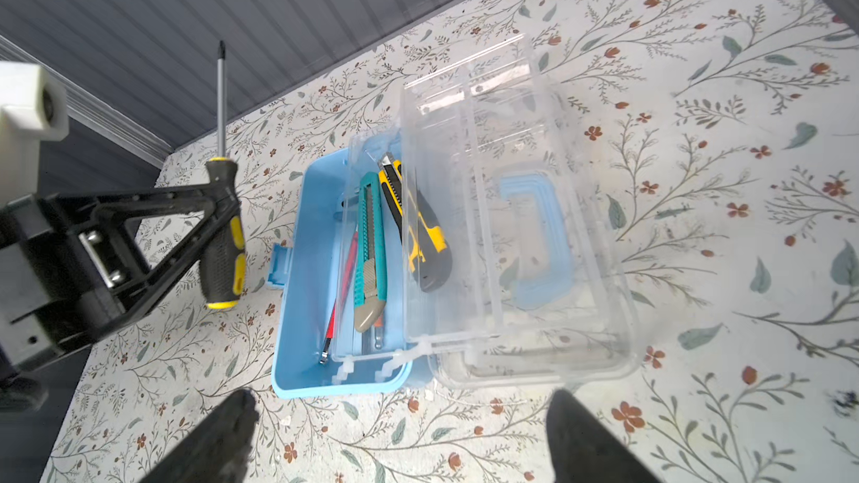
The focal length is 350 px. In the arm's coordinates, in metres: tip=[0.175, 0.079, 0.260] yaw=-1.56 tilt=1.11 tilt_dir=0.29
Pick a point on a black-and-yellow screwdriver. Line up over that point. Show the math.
Black-and-yellow screwdriver: at (222, 271)
Where the gripper would land: (549, 436)
Gap right in the image ≈ -0.134 m
Gap up in the image ≈ 0.076 m
Image right, in the arm's axes = (cos(yaw), sin(yaw)) = (cos(-1.56), sin(-1.56)) = (0.011, -1.000)
Image up, in the arm's axes = (-sin(yaw), cos(yaw)) = (1.000, 0.011)
Move = gap right * image right + gap up * image up = -0.134 * (0.011, -1.000) + 0.076 * (1.000, 0.011) = (0.075, 0.135) m
Goal = tip + move = (0.175, 0.079) + (0.075, 0.135) = (0.250, 0.214) m
Distance to move = sqrt(0.075^2 + 0.135^2) = 0.154 m
Lined up to begin with (within 0.02 m)? 0.154 >= 0.02, so no
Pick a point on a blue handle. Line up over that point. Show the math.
Blue handle: at (556, 240)
Where the gripper would land: (549, 436)
Gap right in the image ≈ 0.041 m
Gap up in the image ≈ 0.153 m
Image right, in the arm's axes = (cos(yaw), sin(yaw)) = (cos(-1.56), sin(-1.56)) = (0.011, -1.000)
Image up, in the arm's axes = (-sin(yaw), cos(yaw)) = (1.000, 0.011)
Move = gap right * image right + gap up * image up = 0.041 * (0.011, -1.000) + 0.153 * (1.000, 0.011) = (0.153, -0.039) m
Goal = tip + move = (0.175, 0.079) + (0.153, -0.039) = (0.328, 0.040) m
Distance to move = sqrt(0.153^2 + (-0.039)^2) = 0.158 m
Lined up to begin with (within 0.02 m)? 0.158 >= 0.02, so no
